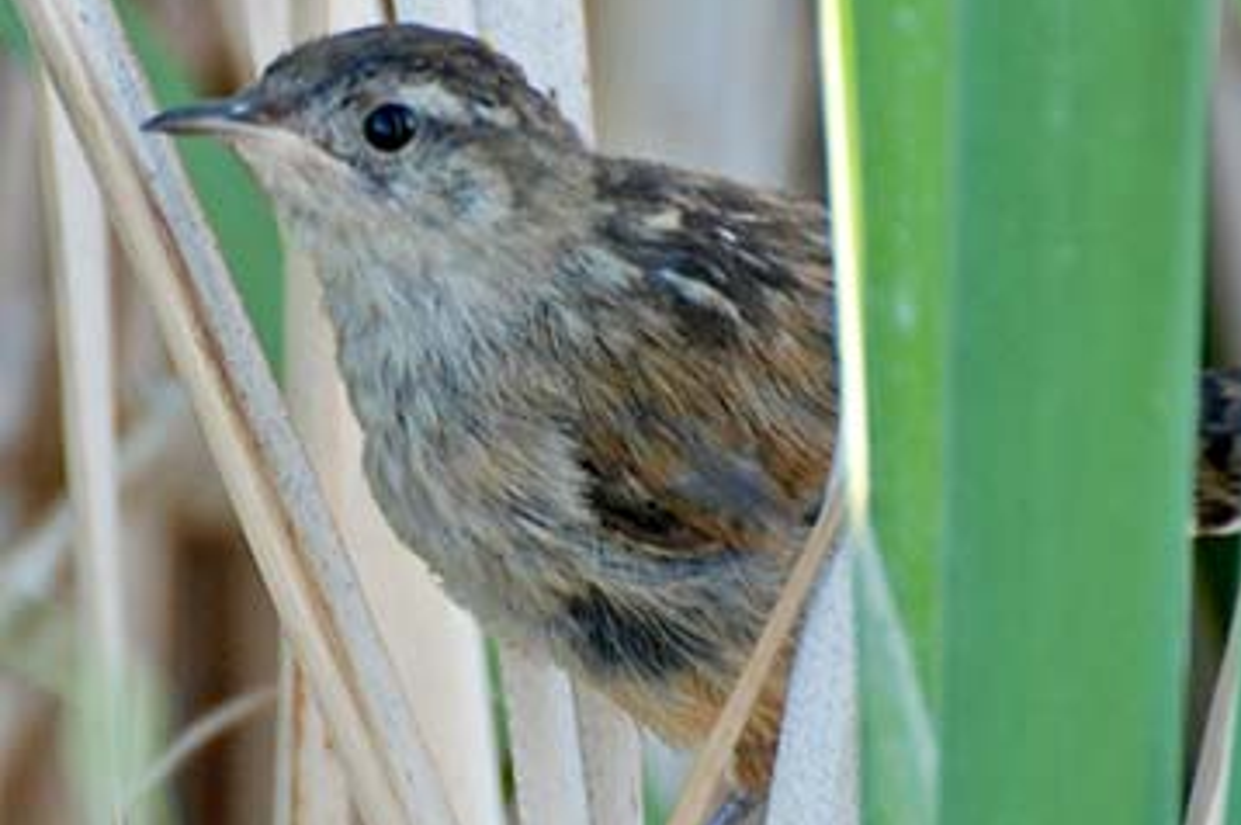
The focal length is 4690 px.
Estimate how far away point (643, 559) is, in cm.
41.6
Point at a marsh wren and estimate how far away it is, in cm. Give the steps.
Location: (573, 358)
Opposite edges: (261, 77), (1228, 525)
Span in pixels = sqrt((1228 - 261)^2 + (525 - 77)^2) = 1066 px
Real span ≈ 9.4 cm
Distance = focal length * real span / span in pixels = 4690 * 9.4 / 1066 = 41.4 cm
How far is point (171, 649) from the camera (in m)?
0.510
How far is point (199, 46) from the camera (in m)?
0.505
